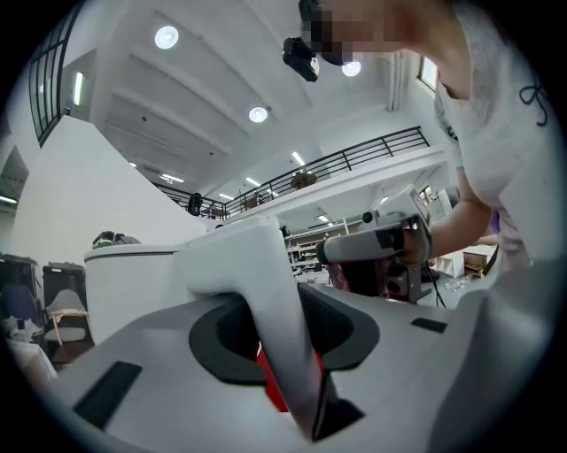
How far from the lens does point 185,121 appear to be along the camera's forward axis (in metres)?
2.856

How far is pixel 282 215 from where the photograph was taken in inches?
158.33

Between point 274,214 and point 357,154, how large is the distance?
2.968 meters

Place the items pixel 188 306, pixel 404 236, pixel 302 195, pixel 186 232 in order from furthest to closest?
1. pixel 302 195
2. pixel 186 232
3. pixel 404 236
4. pixel 188 306

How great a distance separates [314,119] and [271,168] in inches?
94.53

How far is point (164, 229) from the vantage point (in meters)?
1.712

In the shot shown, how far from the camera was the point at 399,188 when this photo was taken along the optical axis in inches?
132.34

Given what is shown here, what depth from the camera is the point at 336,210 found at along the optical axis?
4262 mm

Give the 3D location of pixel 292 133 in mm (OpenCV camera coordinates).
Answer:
(316, -3072, 3929)

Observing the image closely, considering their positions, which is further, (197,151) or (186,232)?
(197,151)

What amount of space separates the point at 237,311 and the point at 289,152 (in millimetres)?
5205

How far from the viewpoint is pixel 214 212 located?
4.684m

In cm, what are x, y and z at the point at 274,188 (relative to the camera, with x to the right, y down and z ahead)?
(-31.2, -125.0, 448.1)

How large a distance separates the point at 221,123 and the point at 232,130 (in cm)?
40.5

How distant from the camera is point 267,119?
135.54 inches

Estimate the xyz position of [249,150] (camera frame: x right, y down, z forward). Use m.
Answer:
(-1.216, -2.679, 4.366)

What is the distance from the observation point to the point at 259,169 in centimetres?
505.0

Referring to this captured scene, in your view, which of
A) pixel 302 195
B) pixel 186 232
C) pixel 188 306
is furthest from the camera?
pixel 302 195

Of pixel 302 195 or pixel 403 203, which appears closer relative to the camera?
pixel 403 203

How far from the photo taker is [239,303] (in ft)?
0.262

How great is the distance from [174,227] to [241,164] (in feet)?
12.412

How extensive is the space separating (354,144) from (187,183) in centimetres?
669.1
